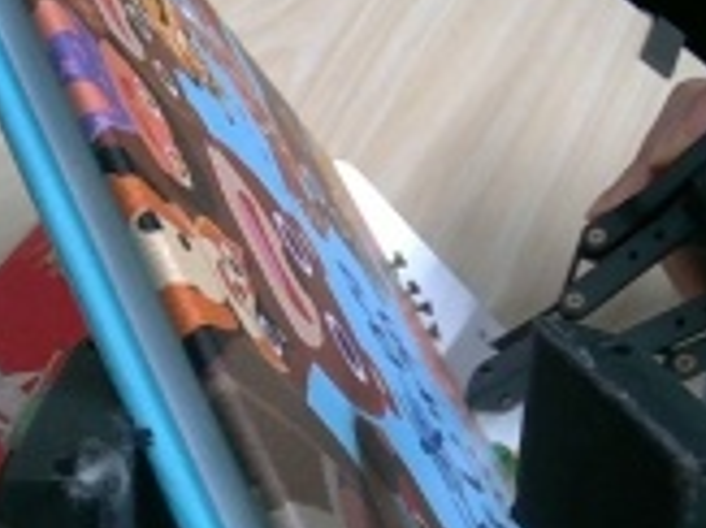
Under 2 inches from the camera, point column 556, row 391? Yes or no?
No.
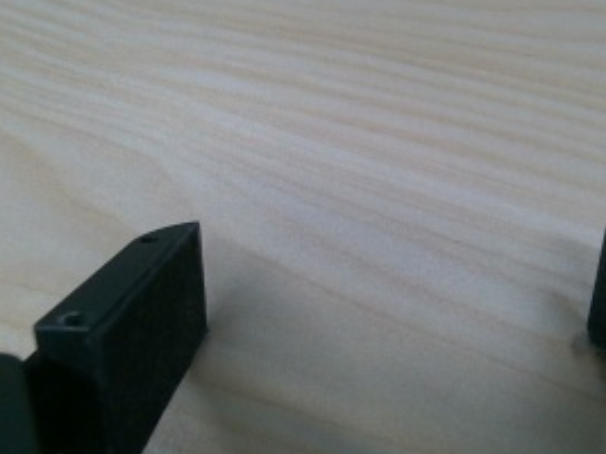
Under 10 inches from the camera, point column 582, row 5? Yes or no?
Yes.
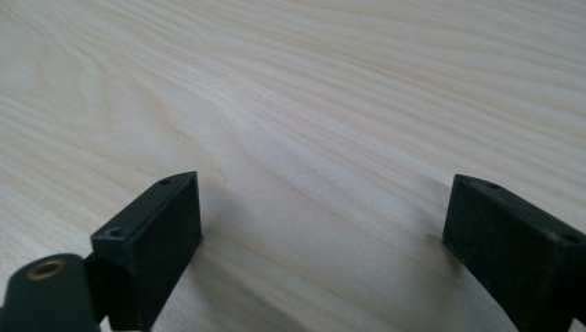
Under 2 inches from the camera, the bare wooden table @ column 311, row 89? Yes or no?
No.
